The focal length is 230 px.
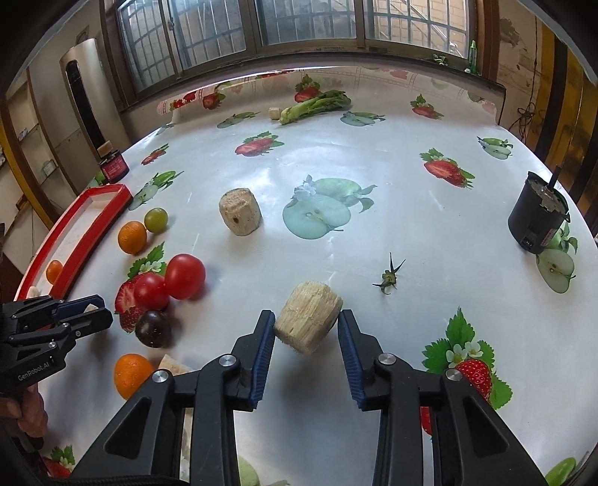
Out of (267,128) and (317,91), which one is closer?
(267,128)

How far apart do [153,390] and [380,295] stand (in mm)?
139

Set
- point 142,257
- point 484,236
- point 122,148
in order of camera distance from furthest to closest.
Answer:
1. point 122,148
2. point 142,257
3. point 484,236

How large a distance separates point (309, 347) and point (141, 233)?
0.201 m

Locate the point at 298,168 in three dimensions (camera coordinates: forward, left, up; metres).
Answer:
(0.254, 0.007, 0.104)

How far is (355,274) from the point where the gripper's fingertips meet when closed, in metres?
0.053

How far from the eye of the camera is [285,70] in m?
0.370

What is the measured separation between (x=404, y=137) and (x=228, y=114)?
1.338 feet

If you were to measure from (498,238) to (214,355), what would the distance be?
264mm

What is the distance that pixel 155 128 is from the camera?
1404 mm

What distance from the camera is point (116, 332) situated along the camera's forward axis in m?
0.145

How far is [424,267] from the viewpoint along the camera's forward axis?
0.157 meters

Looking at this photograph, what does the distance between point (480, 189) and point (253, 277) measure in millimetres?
272

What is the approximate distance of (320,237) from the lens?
0.185 m

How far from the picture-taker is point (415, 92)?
37.6 cm

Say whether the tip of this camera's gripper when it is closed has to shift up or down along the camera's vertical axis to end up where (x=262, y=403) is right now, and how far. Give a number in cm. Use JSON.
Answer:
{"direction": "down", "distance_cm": 4.8}

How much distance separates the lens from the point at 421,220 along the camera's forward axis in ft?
0.613

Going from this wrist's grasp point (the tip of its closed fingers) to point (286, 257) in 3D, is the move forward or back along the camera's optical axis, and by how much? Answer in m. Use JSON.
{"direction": "forward", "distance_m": 0.047}

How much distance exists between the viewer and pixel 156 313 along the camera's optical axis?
13.3 centimetres

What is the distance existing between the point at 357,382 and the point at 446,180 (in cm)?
24.9

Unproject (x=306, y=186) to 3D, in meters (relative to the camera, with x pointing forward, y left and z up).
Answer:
(0.229, -0.002, 0.073)

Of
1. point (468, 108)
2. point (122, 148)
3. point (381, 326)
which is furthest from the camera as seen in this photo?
point (122, 148)

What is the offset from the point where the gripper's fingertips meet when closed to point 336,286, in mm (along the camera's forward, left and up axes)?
(27, -20, 17)

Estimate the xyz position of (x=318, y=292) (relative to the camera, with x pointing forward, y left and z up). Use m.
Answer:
(0.112, -0.006, -0.017)

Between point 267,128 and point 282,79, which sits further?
point 282,79

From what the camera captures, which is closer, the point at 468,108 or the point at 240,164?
the point at 240,164

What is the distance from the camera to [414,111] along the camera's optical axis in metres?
0.374
